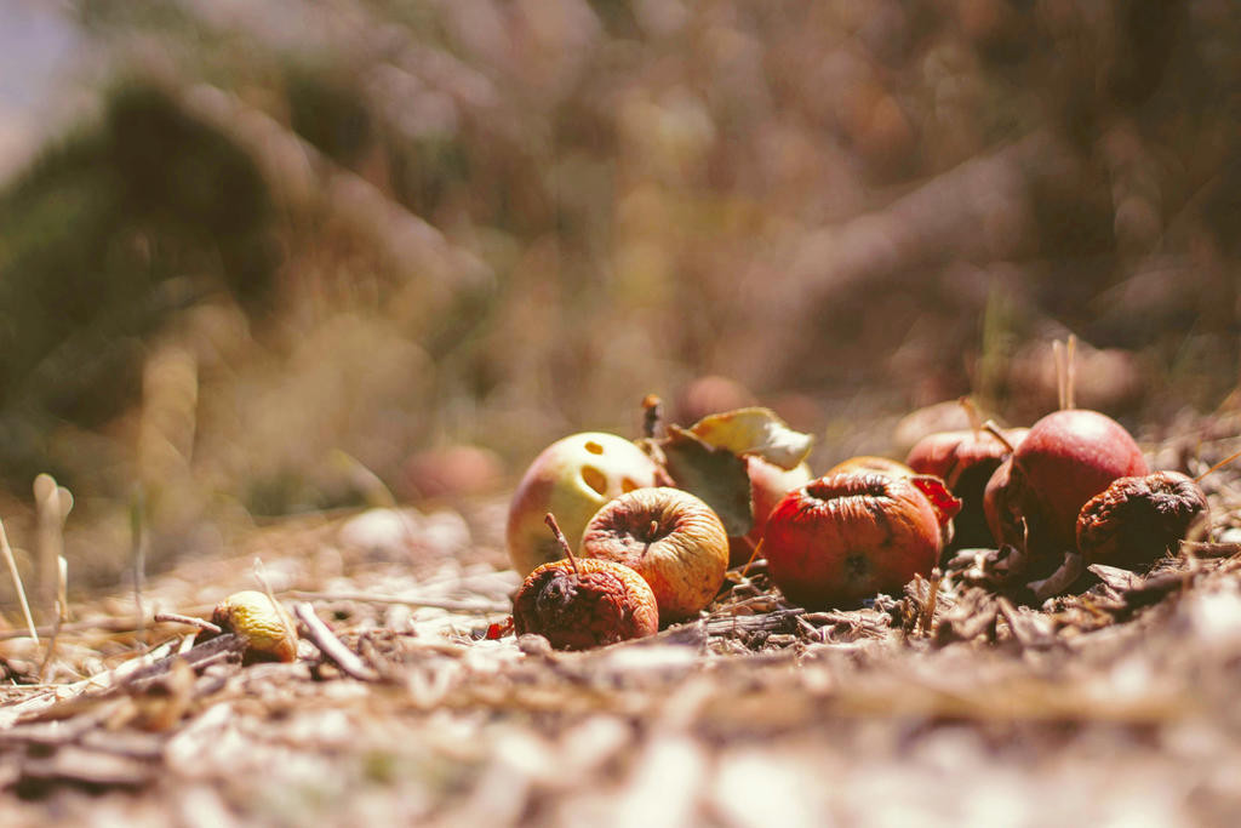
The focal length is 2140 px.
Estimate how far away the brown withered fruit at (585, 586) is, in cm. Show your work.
Endpoints: (511, 609), (658, 609)
Real span ≈ 5.0 cm
Apparent span = 658 - 511 = 147 px
Distance from the camera = focal length * real span / apparent span = 2140 * 5.0 / 147 = 72.8 cm
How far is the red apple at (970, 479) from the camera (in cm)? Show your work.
Endpoints: (966, 430), (966, 548)
Real span ≈ 4.7 cm
Apparent span = 548 - 430 = 118 px
Distance from the camera = focal length * real span / apparent span = 2140 * 4.7 / 118 = 85.2 cm
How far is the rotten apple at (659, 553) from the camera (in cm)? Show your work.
Endpoints: (609, 501), (716, 596)
Real span ≈ 5.2 cm
Apparent span = sqrt((716 - 609)^2 + (596 - 501)^2) = 143 px
Distance from the camera = focal length * real span / apparent span = 2140 * 5.2 / 143 = 77.8 cm
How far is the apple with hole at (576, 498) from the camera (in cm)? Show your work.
Endpoints: (512, 564), (647, 453)
Real span ≈ 6.8 cm
Apparent span = sqrt((647 - 512)^2 + (564 - 453)^2) = 175 px
Distance from the camera = focal length * real span / apparent span = 2140 * 6.8 / 175 = 83.2 cm
